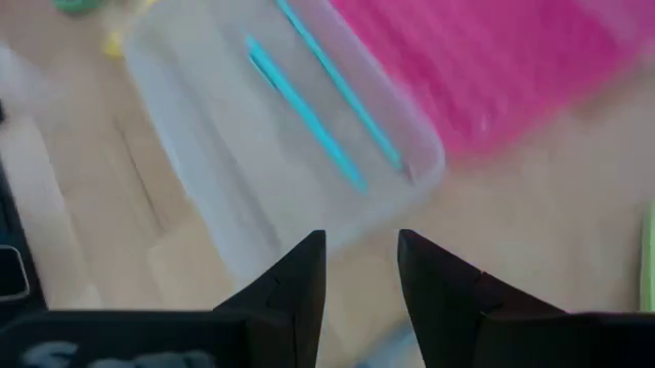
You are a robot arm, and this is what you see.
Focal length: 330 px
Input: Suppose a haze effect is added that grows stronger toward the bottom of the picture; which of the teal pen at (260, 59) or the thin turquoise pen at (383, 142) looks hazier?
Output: the thin turquoise pen
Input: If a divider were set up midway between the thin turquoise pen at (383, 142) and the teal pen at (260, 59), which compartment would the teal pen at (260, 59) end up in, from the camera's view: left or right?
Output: left
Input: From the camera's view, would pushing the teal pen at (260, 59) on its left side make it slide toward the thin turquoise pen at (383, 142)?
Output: yes
